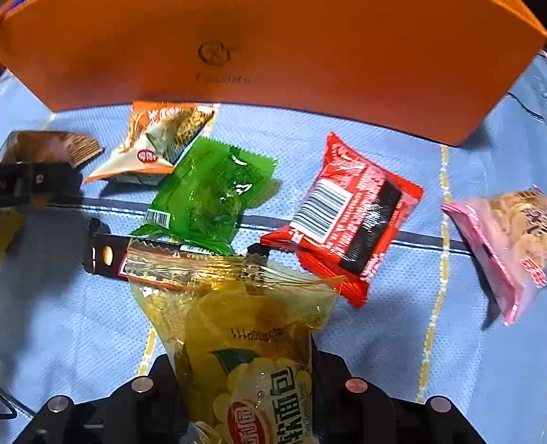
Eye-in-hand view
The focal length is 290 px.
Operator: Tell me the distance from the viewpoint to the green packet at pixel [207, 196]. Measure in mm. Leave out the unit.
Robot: 124
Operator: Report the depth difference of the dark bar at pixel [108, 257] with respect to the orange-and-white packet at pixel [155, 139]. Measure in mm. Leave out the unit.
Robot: -23
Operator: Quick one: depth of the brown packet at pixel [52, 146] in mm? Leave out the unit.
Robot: 128
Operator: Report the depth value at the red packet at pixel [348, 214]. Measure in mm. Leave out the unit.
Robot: 116
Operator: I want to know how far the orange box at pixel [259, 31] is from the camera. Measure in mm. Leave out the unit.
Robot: 106
